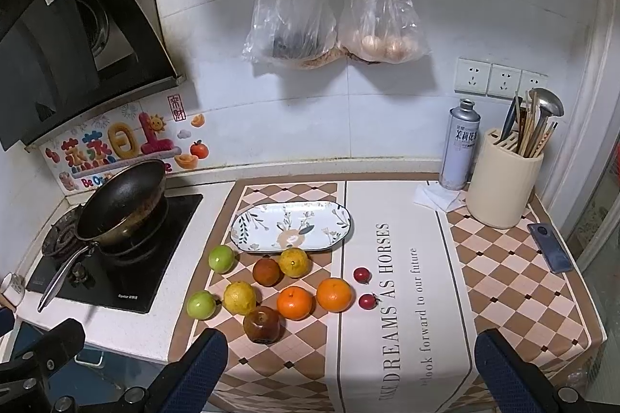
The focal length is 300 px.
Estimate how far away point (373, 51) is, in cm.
48.5
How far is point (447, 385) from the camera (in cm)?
47.9
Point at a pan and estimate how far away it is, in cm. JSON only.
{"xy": [118, 208], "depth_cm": 67.0}
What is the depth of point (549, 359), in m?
0.448
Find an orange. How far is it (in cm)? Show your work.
Pixel: (335, 293)
Opposite edges: (316, 294), (353, 294)
Size in the image = 353 − 316 = 37 px
Physical size ≈ 6.5 cm
Distance from the camera = focal length × physical size / size in the image = 300 × 6.5 / 37 = 52.7 cm
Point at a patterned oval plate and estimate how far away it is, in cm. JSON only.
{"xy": [311, 225], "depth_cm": 67.8}
